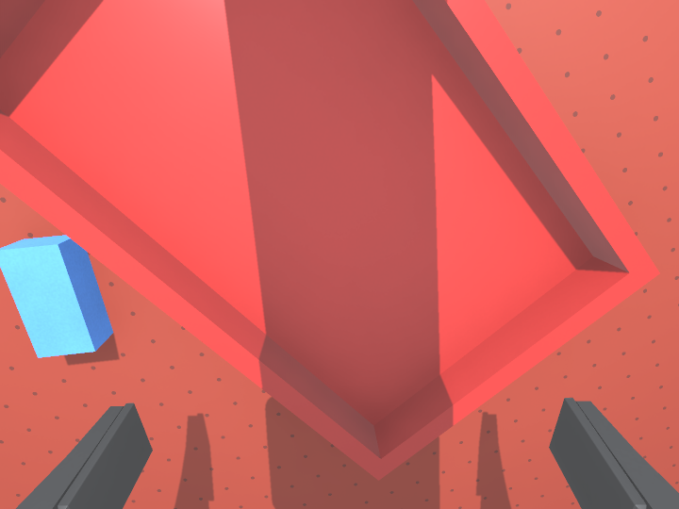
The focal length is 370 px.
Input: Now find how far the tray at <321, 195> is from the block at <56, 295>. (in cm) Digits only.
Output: 8.5
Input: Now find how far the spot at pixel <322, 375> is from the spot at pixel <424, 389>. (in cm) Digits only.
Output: 3.9
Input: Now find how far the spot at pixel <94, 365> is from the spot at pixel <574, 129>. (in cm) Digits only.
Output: 18.1
